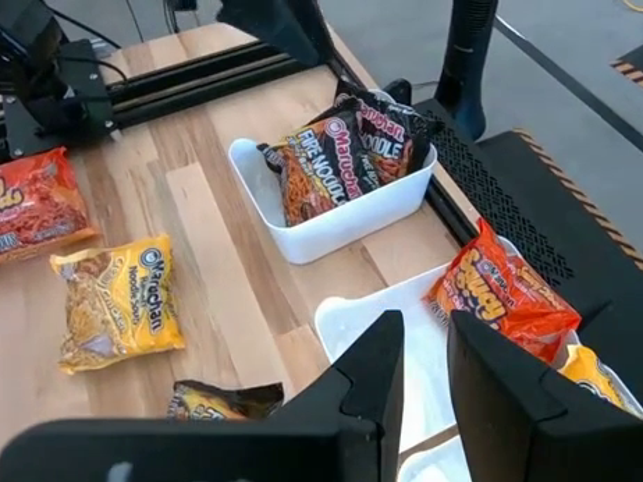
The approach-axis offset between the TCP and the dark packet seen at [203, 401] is 224 millimeters.
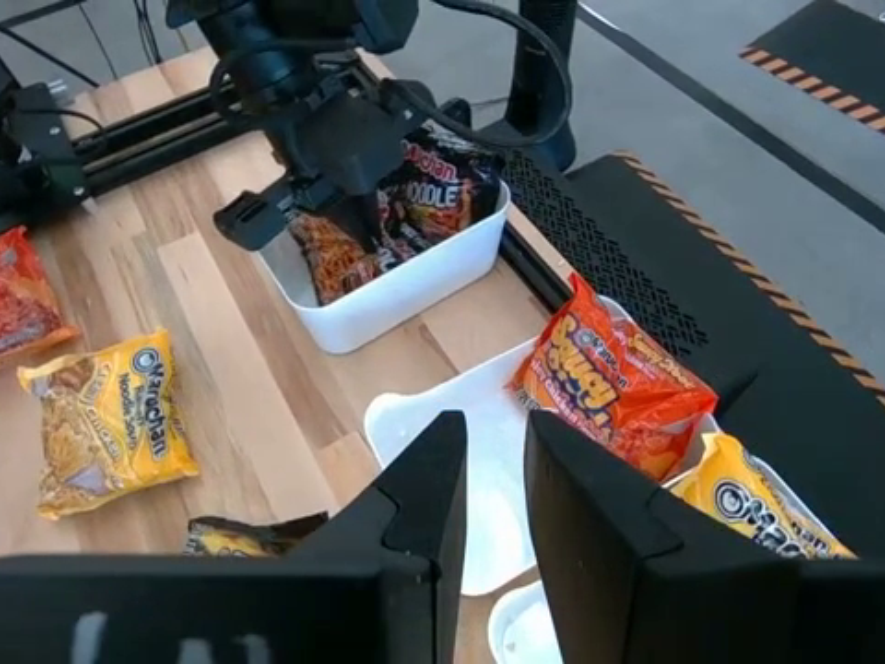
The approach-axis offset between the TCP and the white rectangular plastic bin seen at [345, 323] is 360 millimeters.
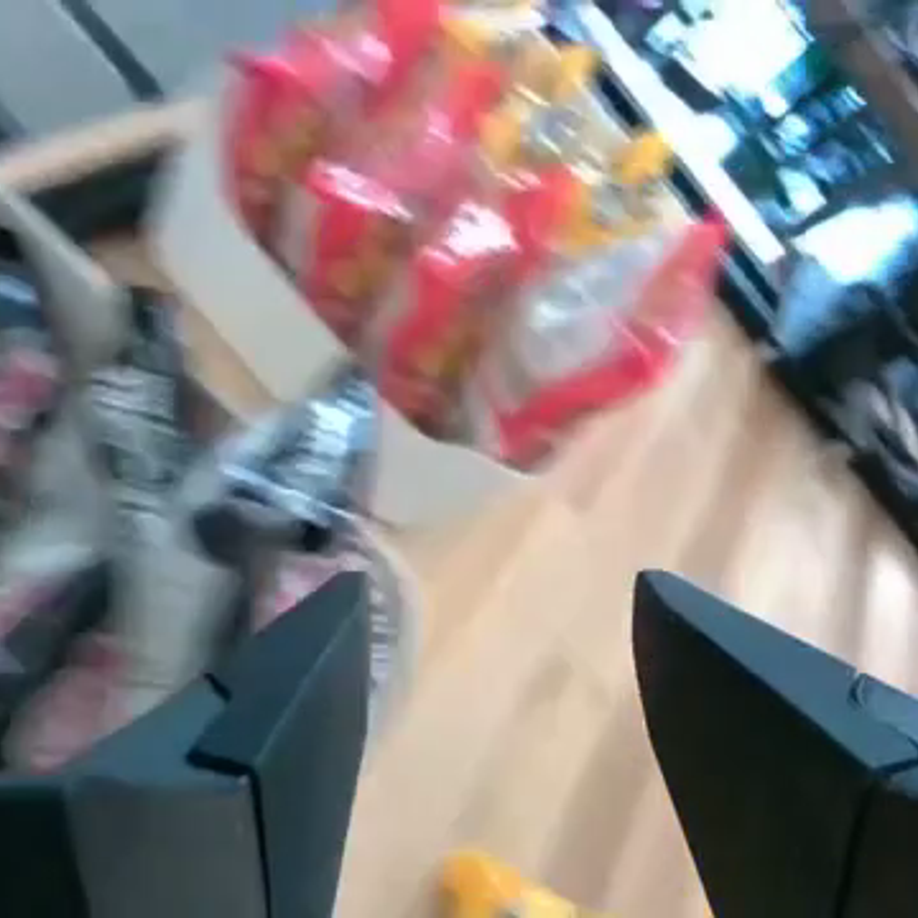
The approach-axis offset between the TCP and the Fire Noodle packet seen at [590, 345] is 181 millimeters.
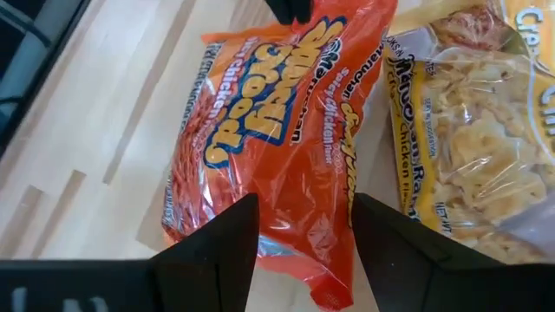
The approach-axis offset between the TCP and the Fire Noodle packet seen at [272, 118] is 17 millimeters.
